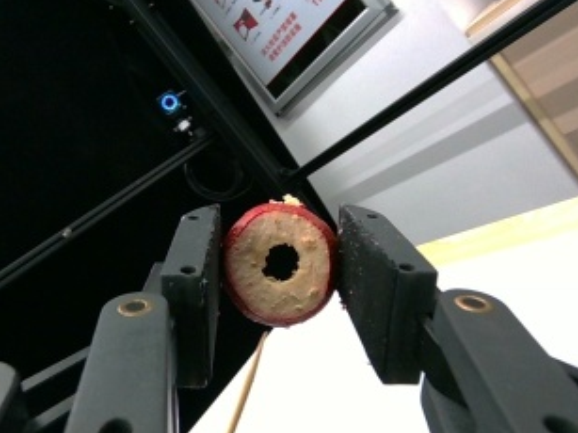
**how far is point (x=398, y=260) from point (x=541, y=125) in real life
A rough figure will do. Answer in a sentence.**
The distance is about 1.4 m.

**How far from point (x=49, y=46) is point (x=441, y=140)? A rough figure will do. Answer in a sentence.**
My estimate is 1.4 m.

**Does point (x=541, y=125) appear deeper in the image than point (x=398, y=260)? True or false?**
True

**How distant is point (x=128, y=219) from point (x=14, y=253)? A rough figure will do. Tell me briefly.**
Roughly 0.3 m in a straight line.

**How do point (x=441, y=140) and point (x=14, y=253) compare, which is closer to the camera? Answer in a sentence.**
Point (x=14, y=253) is the nearer one.

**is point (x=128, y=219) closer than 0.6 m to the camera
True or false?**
False

